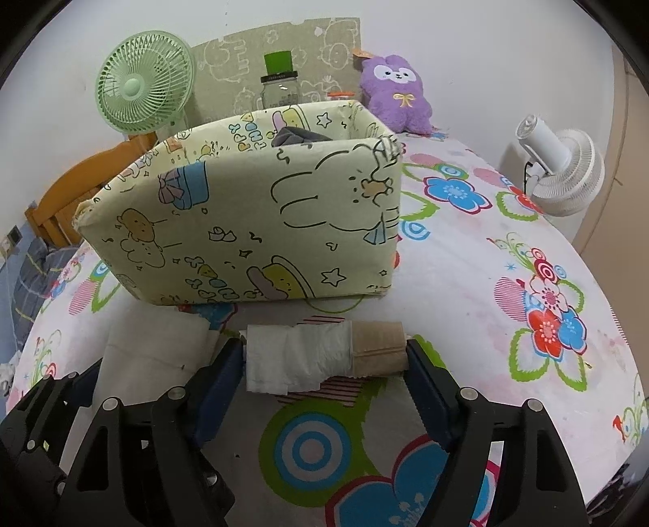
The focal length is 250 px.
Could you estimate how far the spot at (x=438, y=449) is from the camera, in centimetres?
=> 9.0 cm
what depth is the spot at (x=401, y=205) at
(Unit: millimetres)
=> 227 mm
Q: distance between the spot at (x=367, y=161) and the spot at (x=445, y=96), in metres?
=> 0.630 m
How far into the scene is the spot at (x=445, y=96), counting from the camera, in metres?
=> 0.457 m
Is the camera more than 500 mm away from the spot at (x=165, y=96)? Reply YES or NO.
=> NO
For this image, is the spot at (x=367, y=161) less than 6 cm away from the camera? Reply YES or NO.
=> NO
